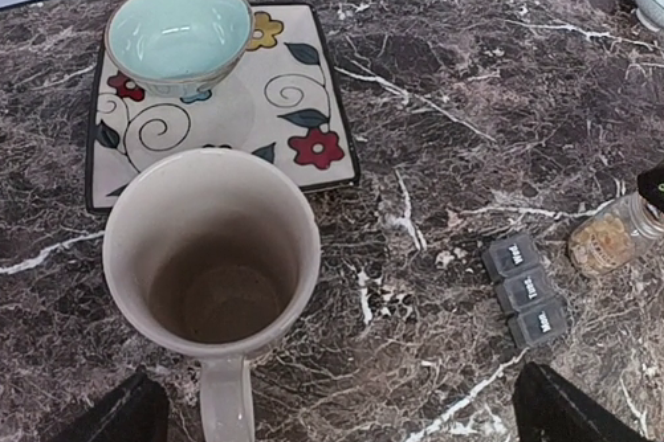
After mirroring the image top-to-bottom, which would appear higher, the flowered tile seen at (277, 110) or the mug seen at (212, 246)?
the mug
If you crop this photo from the bottom edge upward, is the flowered tile seen at (277, 110) the last of the two to be cut away, compared with the mug?
yes
Which direction of camera yaw, right or left, would bring the pale teal bowl seen at (179, 35) closer to the middle of the image?
left
If the wrist camera were remounted upside down, on which side of the mug would the gripper show up in its photos, left or right?
left
Suppose the picture is rotated 360 degrees. Which side of the gripper would the mug then be on, right or left?
left
